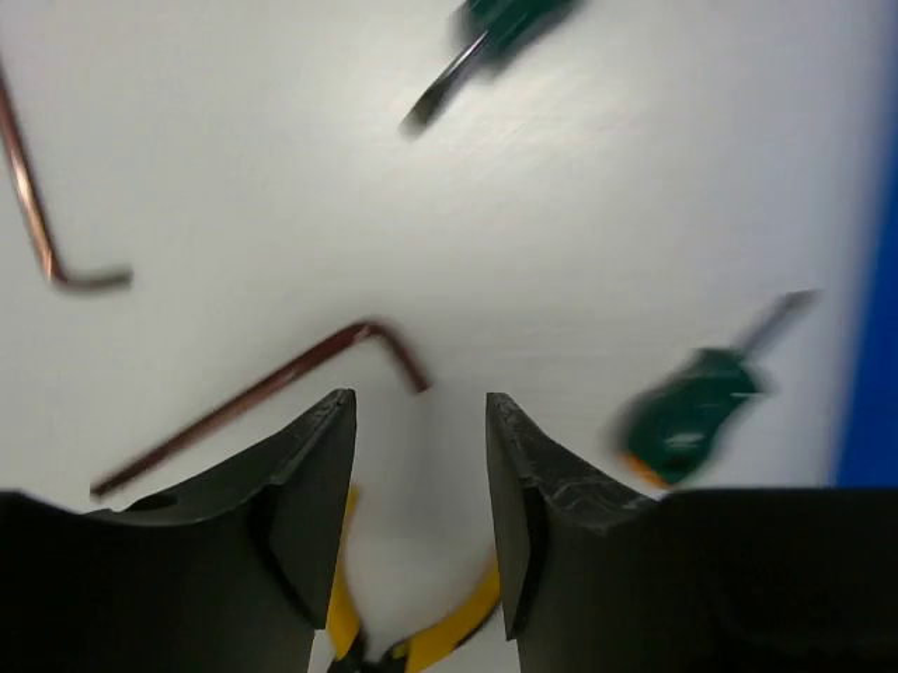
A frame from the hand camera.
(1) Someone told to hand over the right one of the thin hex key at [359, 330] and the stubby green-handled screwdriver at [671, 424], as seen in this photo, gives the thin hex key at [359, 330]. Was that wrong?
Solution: yes
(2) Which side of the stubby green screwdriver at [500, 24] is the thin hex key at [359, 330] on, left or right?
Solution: left
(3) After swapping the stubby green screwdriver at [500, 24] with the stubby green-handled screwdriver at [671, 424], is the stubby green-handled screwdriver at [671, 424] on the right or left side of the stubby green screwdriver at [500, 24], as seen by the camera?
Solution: left
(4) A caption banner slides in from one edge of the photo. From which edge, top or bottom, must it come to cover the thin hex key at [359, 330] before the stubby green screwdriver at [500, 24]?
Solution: bottom
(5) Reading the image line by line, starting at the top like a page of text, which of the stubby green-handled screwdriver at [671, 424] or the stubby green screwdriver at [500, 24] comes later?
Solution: the stubby green-handled screwdriver
